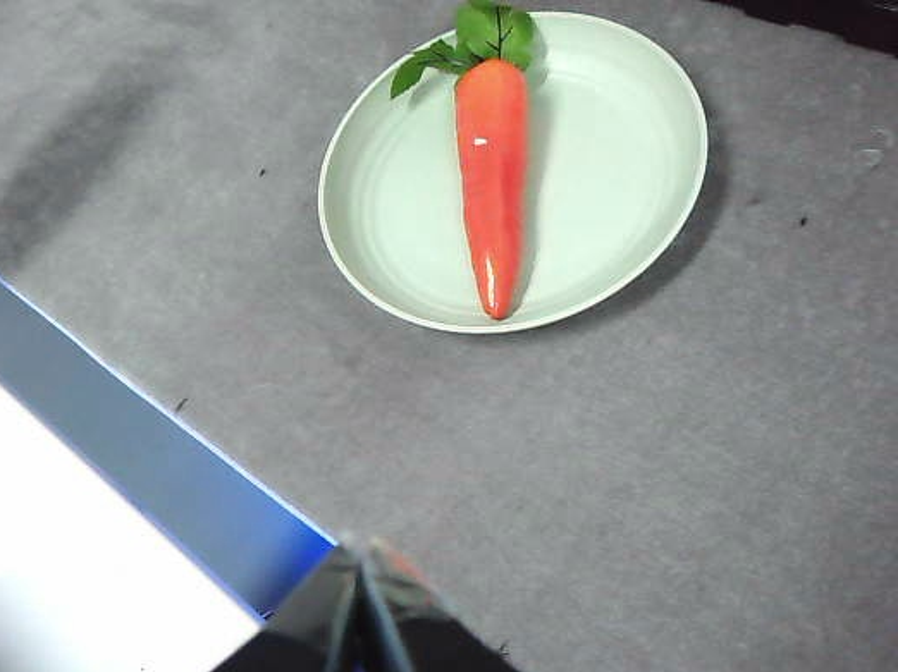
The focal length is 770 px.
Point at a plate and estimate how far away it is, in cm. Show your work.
Position in the image: (616, 158)
Endpoints: (325, 242), (703, 113)
Apparent span = √((703 − 325)² + (242 − 113)²) = 399 px
Real span ≈ 19.5 cm
Distance from the camera = focal length × real span / apparent span = 770 × 19.5 / 399 = 37.6 cm
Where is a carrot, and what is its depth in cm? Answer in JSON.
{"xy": [491, 55], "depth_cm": 42.0}
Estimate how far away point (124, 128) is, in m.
0.53
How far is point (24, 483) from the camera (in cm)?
49.7
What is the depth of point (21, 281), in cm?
50.4
